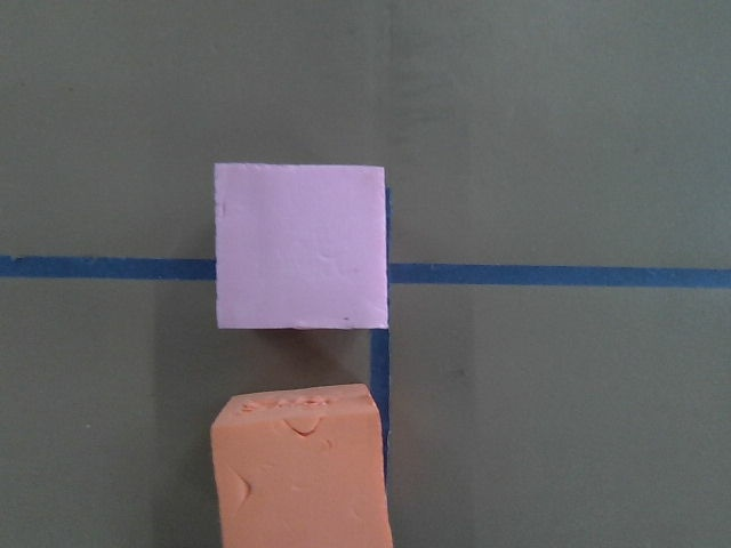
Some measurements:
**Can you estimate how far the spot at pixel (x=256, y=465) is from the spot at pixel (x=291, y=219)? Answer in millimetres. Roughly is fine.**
89 mm

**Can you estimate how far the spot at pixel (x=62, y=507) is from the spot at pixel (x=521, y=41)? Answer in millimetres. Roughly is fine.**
313 mm

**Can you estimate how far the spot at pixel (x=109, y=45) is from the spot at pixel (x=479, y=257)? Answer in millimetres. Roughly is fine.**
202 mm

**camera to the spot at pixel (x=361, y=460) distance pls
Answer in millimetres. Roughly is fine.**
192 mm

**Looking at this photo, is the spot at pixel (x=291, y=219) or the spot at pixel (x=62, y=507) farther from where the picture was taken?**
The spot at pixel (x=62, y=507)

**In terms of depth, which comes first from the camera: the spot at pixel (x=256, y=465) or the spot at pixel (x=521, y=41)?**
The spot at pixel (x=256, y=465)

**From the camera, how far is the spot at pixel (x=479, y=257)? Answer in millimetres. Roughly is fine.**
264 mm

